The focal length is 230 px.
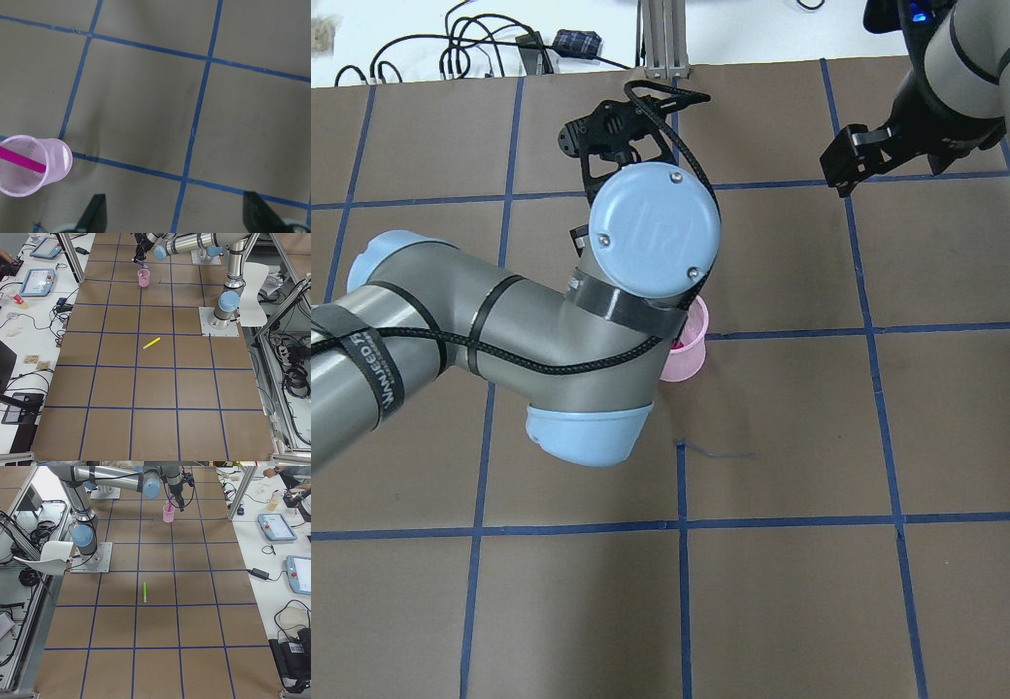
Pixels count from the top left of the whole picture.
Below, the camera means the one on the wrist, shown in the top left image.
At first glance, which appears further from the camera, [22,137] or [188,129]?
[188,129]

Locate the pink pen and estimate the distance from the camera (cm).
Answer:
(21, 161), 34.9 cm

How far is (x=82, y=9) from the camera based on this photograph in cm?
46.1

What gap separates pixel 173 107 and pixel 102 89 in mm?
143

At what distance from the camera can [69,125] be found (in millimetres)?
435

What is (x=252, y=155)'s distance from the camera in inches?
16.69

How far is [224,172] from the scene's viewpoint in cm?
42.1

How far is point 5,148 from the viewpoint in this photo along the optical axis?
339mm

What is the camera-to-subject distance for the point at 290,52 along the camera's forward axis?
445 mm

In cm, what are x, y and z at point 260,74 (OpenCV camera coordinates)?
(20.3, -8.2, 44.1)

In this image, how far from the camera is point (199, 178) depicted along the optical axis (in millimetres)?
420

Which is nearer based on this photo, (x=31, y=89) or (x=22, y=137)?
(x=22, y=137)

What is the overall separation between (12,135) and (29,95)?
3.26 inches

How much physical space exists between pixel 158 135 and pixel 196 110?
3.49 inches

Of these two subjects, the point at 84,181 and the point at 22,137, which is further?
the point at 84,181

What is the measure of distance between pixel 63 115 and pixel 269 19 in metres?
0.452

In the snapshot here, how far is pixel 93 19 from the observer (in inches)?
18.07

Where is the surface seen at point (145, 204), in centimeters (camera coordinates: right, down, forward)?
(-2.0, 16.3, 41.7)
